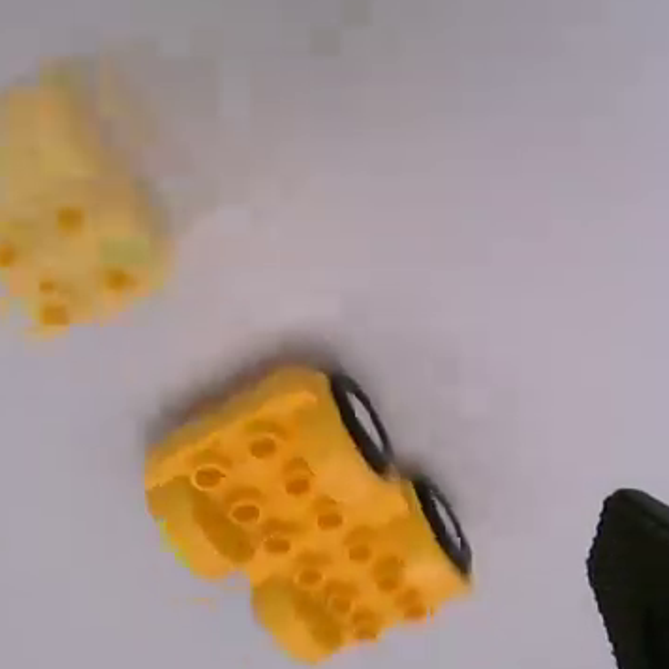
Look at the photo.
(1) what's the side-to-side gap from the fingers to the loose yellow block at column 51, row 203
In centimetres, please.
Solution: 3.9 cm to the left.
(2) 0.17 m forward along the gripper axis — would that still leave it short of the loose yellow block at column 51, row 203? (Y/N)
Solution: N.
